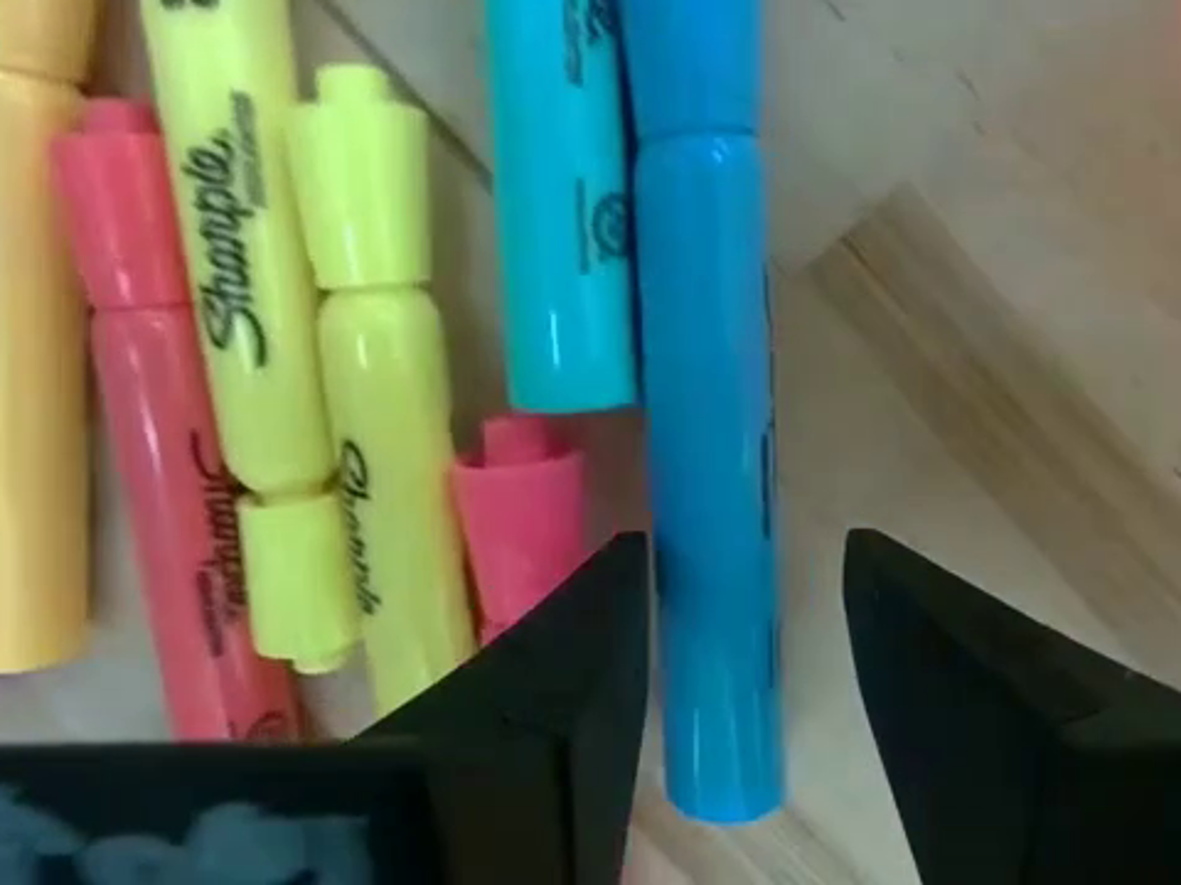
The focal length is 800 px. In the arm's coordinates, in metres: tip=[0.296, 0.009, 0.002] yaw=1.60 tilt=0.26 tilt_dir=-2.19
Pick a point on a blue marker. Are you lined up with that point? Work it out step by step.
Blue marker: pixel (704, 468)
Where the gripper would land: (765, 580)
Error right in the picture ~ -0.008 m
Error up in the picture ~ 0.016 m
Picture right, in the arm's axes = (cos(yaw), sin(yaw)) = (cos(1.60), sin(1.60)) = (-0.029, 1.000)
Picture up, in the arm's axes = (-sin(yaw), cos(yaw)) = (-1.000, -0.029)
Move = error right * picture right + error up * picture up = -0.008 * (-0.029, 1.000) + 0.016 * (-1.000, -0.029) = (-0.016, -0.008) m
New position = tip + move = (0.296, 0.009) + (-0.016, -0.008) = (0.280, 0.001) m
Length of the move = sqrt((-0.016)**2 + (-0.008)**2) = 0.018 m
Lined up (within 0.02 m)? 0.018 < 0.02, so yes
